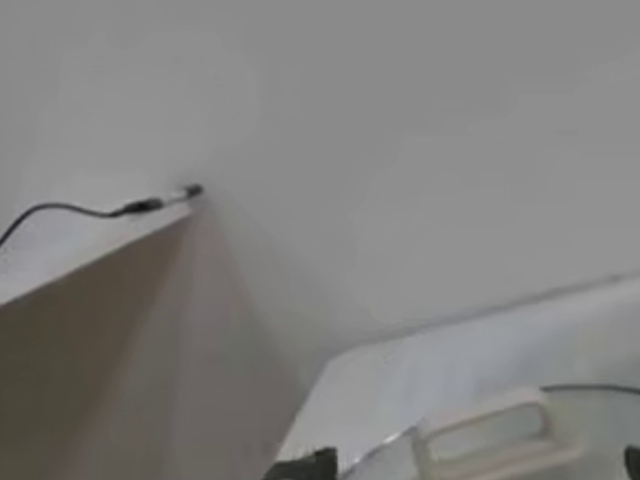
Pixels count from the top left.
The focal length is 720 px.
| distance camera to pixel (343, 106) | 753 mm |
| lens-to-pixel (546, 47) distance | 688 mm |
| pixel (121, 5) z-depth | 785 mm |
| Distance (pixel (121, 5), pixel (343, 106)) | 243 mm |
| distance from camera to pixel (161, 255) | 839 mm |
